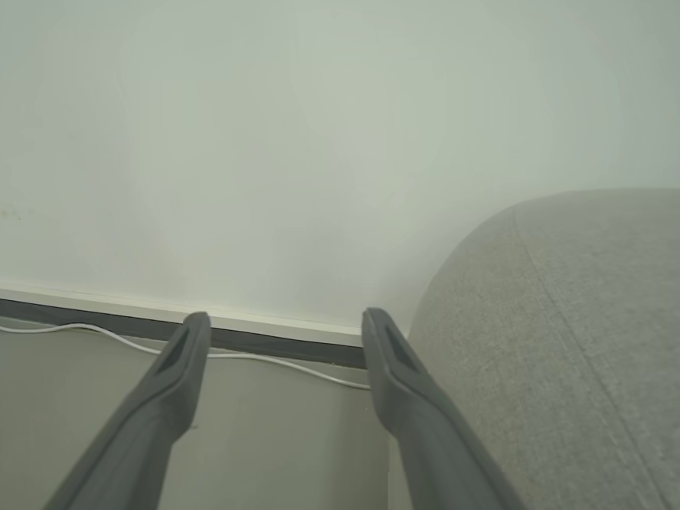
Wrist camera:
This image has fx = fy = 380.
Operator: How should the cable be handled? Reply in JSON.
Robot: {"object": "white cable", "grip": "pinch gently across its thickness", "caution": "lift slowly and don't yank or kink it"}
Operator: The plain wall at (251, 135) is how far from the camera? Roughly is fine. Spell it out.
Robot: four hundred ten millimetres
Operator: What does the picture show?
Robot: Two grey gripper fingers point towards a plain pale wall, with a white cable along its base and a rounded grey fabric object on the right.
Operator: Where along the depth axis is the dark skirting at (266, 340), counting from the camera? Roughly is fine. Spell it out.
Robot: five hundred sixty-three millimetres
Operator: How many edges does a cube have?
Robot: Twelve edges
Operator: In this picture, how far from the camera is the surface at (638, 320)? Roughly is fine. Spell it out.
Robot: one hundred forty-seven millimetres
